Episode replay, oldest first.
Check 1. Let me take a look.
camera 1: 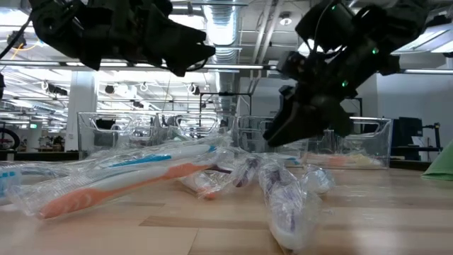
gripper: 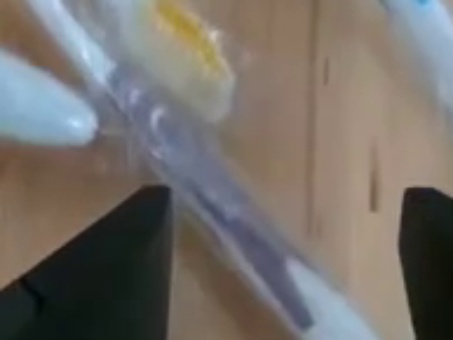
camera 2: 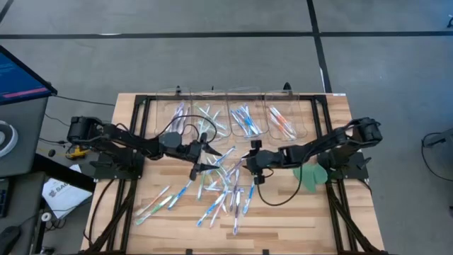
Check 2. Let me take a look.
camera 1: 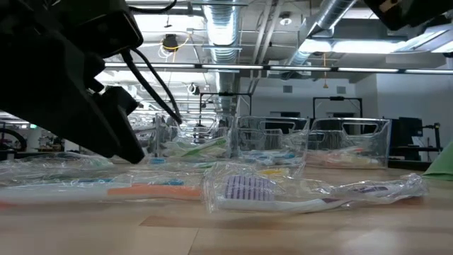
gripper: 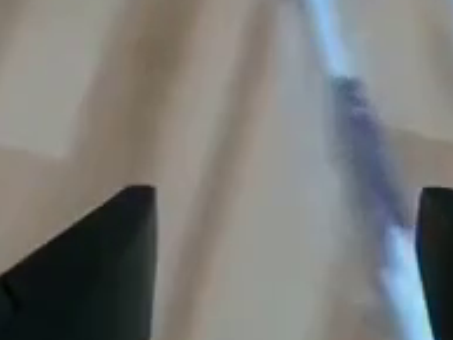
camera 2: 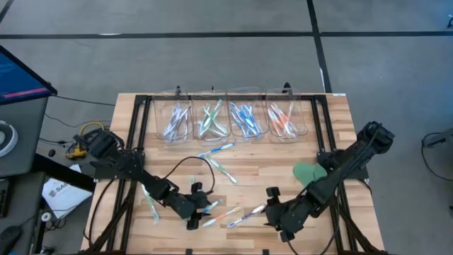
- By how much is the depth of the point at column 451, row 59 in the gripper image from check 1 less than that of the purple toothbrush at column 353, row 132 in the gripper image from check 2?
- 5.9 cm
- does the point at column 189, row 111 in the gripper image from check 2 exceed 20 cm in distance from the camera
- Yes
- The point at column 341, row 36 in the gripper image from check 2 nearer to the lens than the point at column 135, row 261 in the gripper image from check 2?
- No
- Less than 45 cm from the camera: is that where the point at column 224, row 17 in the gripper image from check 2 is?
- Yes
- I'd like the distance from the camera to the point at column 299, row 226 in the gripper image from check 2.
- About 23.4 cm
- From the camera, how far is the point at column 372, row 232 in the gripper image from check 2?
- About 23.3 cm
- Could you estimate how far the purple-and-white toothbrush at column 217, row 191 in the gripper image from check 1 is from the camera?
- About 16.0 cm
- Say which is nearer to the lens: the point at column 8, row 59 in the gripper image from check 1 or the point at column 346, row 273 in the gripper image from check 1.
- The point at column 8, row 59 in the gripper image from check 1
